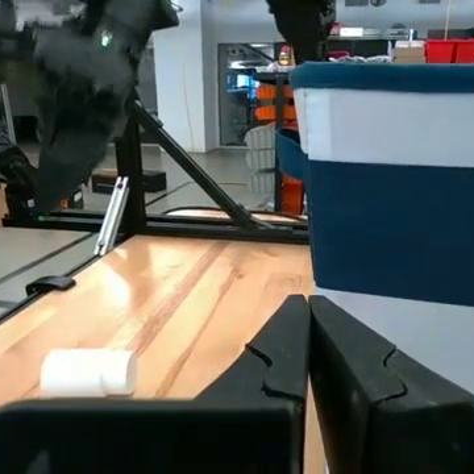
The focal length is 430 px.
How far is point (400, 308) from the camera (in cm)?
20.1
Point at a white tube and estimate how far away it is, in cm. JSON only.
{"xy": [83, 373], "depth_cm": 36.2}
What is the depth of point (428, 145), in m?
0.167
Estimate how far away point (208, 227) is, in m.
0.782
